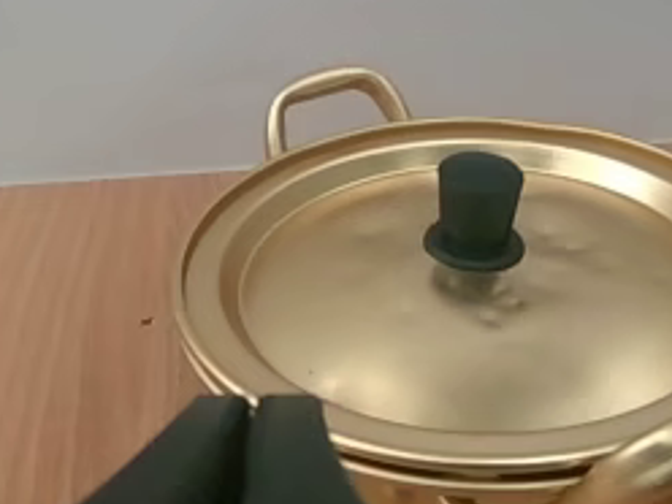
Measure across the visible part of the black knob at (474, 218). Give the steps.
Real size ~ 3.2 cm
Endpoints: (474, 153), (474, 269)
Apparent size = 269 - 153 = 116 px
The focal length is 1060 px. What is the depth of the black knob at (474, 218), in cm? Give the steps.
Distance from the camera = focal length * real size / apparent size = 1060 * 3.2 / 116 = 29.2 cm
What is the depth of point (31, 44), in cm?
46.8
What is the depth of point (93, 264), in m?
0.44
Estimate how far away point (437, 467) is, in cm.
22.6
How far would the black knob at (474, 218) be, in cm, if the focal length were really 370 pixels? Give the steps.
Distance from the camera = focal length * real size / apparent size = 370 * 3.2 / 116 = 10.2 cm
